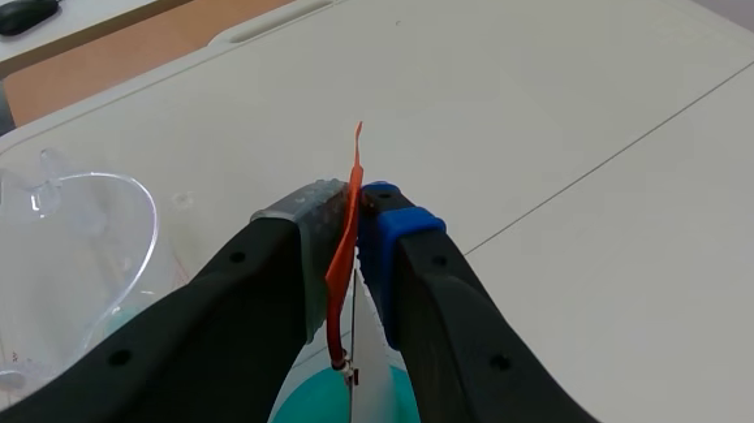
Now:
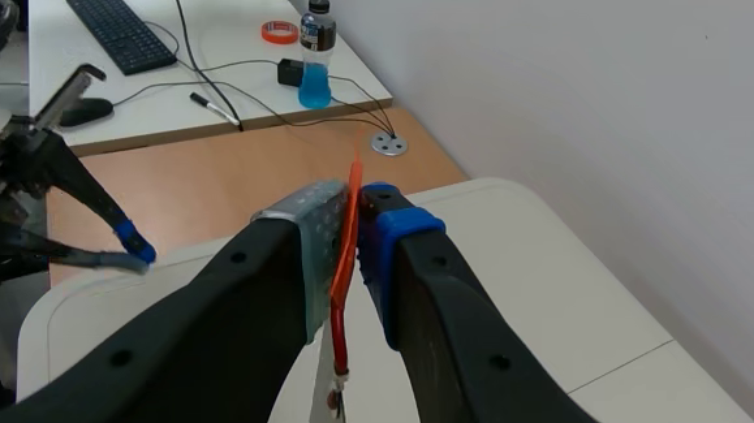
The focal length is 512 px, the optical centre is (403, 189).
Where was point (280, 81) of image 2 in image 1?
out of view
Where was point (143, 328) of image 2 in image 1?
on the gripper
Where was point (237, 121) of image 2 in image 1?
out of view
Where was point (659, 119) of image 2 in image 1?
out of view
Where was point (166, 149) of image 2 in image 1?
[127, 31]
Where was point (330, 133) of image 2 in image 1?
out of view
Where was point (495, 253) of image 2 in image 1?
[516, 3]
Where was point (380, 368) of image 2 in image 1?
[393, 155]
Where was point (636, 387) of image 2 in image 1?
[736, 109]
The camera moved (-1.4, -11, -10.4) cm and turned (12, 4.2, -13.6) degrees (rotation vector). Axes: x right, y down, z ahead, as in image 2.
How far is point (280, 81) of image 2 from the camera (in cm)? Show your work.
Same point in image 1: out of view, so can't triangulate
Depth by eye ≈ 109.7 cm
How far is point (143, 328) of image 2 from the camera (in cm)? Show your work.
Same point in image 1: it moves with the camera, so can't triangulate
Depth by eye ≈ 6.9 cm
